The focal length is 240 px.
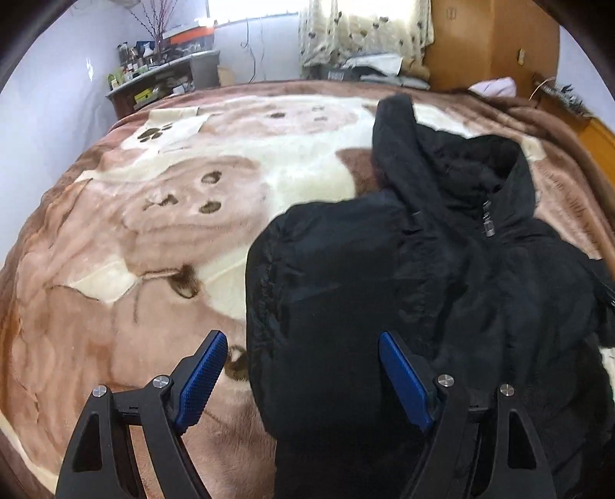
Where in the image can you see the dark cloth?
(384, 288)

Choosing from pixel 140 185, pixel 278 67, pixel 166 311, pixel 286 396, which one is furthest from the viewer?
pixel 278 67

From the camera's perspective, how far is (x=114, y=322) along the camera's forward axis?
0.192m

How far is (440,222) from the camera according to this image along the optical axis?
21.4 centimetres

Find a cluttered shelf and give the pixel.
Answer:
(153, 72)

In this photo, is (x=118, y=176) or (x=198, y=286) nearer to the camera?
(x=198, y=286)

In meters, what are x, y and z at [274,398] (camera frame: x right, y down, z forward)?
(-0.019, 0.082, 0.134)

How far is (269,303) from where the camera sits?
0.162 metres

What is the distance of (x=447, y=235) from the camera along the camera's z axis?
202 millimetres

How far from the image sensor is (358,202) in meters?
0.230

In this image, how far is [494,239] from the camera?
211 mm

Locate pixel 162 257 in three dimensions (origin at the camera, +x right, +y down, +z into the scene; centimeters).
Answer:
(-16.2, -1.2, 23.5)

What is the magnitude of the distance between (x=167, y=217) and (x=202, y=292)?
12.6 centimetres

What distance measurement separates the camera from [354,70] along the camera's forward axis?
1.042 metres

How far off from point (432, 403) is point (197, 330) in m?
0.201

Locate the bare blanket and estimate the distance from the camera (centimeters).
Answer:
[115,230], 26.1 centimeters

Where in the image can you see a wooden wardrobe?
(492, 42)

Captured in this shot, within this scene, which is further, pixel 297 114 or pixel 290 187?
pixel 297 114

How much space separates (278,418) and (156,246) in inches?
9.01

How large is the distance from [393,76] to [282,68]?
0.767m

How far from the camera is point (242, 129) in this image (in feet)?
1.460

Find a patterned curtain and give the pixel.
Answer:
(364, 27)
